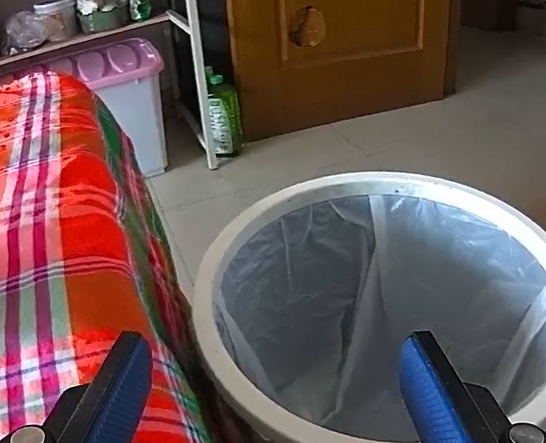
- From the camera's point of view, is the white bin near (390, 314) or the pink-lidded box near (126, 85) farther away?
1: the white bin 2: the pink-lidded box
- 2
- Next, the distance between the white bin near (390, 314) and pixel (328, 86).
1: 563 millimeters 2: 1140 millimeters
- 2
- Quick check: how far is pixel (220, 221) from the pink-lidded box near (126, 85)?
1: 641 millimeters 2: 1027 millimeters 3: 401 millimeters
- 3
